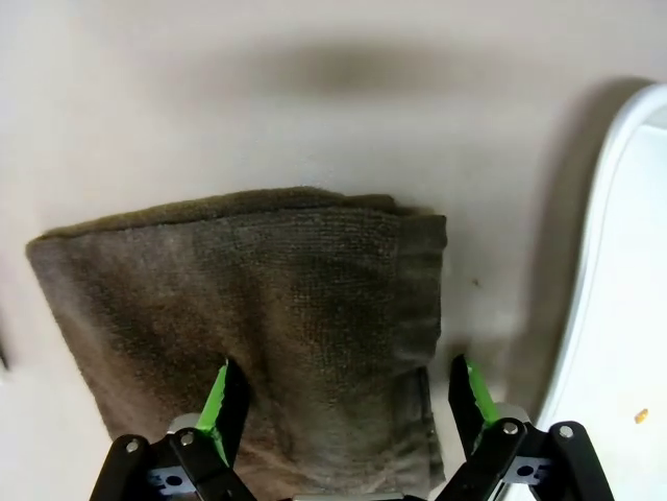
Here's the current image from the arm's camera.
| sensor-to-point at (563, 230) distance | 12.6 cm. |
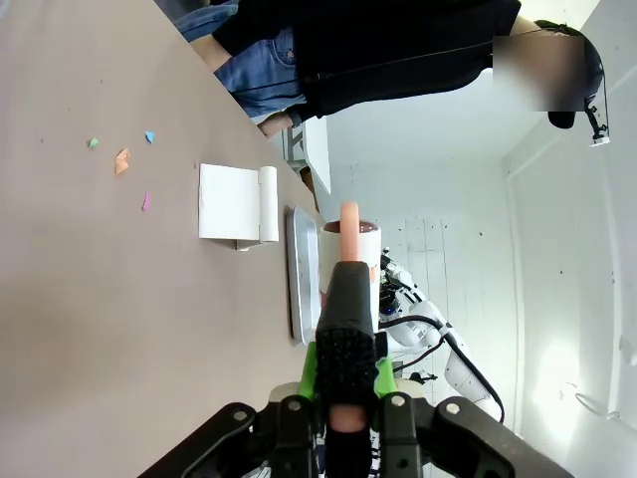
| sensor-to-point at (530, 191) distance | 318.1 cm. |
